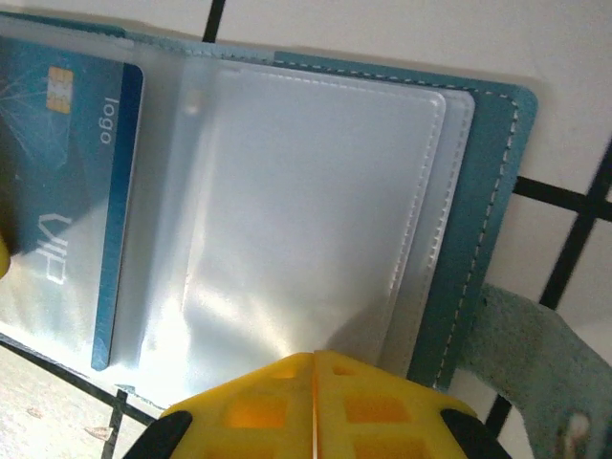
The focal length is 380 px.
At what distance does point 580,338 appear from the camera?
0.082 m

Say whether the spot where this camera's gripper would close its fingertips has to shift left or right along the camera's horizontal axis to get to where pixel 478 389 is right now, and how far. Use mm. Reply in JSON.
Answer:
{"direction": "right", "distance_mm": 39}

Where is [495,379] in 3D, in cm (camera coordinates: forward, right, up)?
(8.7, 4.4, -3.4)

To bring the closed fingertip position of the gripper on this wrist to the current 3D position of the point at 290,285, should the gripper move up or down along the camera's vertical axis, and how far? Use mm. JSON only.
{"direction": "up", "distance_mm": 21}

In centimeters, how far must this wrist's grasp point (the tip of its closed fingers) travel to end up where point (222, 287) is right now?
3.3

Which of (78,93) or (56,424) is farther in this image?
(56,424)

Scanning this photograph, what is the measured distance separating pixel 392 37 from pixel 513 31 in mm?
25

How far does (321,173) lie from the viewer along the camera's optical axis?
92 mm

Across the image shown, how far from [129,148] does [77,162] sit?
17 mm

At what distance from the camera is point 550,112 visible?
8.0 cm

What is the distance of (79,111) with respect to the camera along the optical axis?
10.0 cm

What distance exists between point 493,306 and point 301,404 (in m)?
0.050

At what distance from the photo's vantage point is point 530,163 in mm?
82

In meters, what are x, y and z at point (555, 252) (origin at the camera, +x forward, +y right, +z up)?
(0.082, 0.055, -0.004)

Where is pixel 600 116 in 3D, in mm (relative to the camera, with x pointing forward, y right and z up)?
(78, 61, 24)

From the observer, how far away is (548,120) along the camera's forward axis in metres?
0.080

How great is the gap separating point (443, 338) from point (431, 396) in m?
0.024

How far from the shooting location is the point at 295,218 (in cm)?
9.4

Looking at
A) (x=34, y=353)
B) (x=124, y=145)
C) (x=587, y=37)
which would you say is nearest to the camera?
(x=587, y=37)

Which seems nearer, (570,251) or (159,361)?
(570,251)

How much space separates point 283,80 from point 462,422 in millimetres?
82

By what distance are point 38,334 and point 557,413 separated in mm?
143

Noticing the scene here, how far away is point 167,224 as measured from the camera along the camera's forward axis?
0.104 meters

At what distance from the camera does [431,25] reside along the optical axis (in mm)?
85

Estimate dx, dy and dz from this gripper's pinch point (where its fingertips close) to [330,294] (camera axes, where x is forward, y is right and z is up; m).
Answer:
(0.001, 0.004, 0.019)

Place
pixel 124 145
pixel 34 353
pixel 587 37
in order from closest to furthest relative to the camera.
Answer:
pixel 587 37 < pixel 124 145 < pixel 34 353
